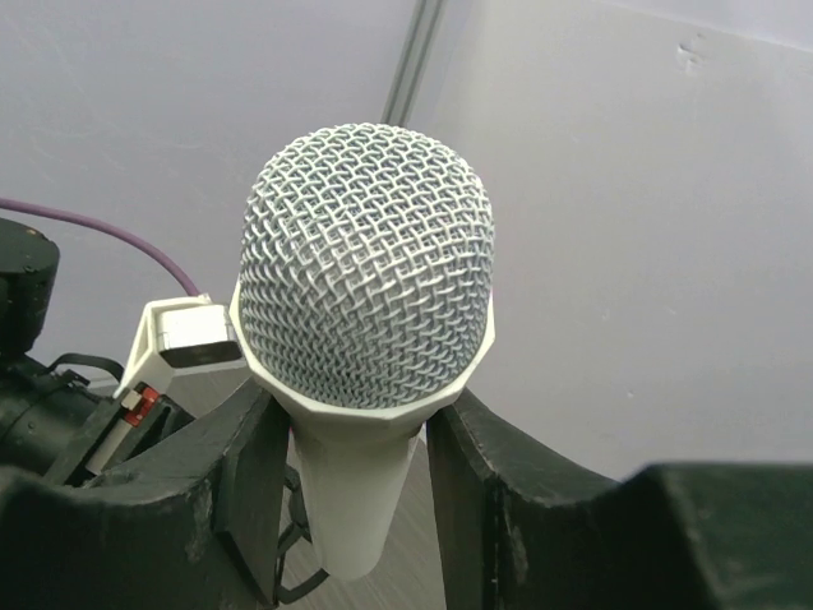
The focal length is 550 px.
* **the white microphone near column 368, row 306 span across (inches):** 1.7
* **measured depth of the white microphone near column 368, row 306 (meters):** 0.084
